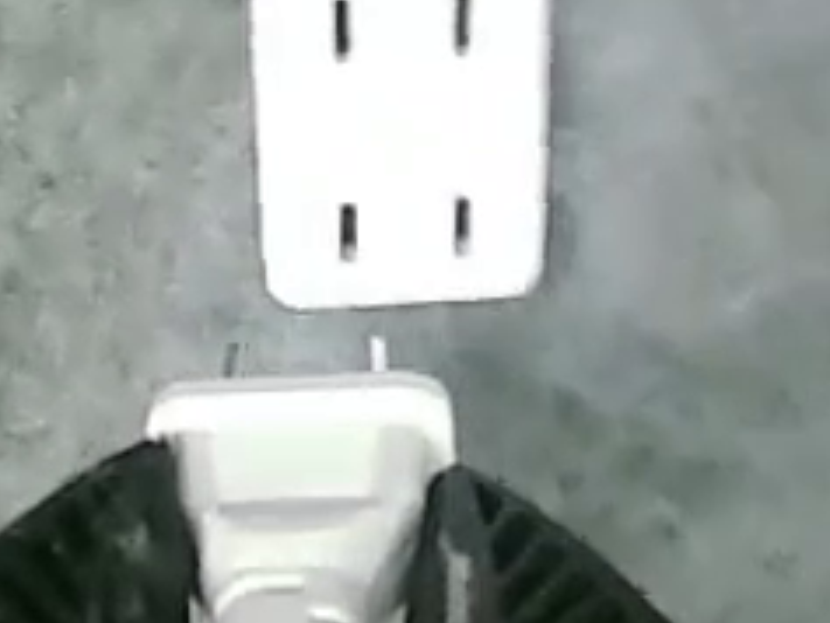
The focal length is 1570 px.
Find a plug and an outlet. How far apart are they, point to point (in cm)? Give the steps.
Plug: pixel (295, 456), depth ≈ 13.1 cm
Outlet: pixel (400, 64), depth ≈ 15.1 cm
Difference in the image plane ≈ 3.6 cm
Depth difference = 15.1 - 13.1 = 2.0 cm
Distance = sqrt(difference in the image plane^2 + depth difference^2) = sqrt(3.6^2 + 2.0^2) = 4.1 cm
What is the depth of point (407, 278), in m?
0.159
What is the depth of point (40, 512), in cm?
11.9
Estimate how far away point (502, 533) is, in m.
0.123
